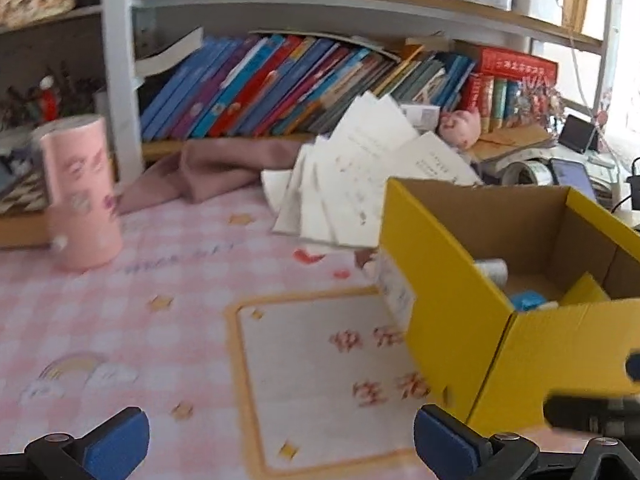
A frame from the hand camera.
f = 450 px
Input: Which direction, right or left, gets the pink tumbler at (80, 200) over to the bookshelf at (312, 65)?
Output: right
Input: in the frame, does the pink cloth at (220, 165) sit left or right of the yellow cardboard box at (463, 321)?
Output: left
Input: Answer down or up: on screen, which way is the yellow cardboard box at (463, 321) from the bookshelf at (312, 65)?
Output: down
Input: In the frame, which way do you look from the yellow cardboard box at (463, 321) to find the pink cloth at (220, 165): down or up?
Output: up
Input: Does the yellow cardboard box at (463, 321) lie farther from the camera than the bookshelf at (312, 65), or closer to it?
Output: closer
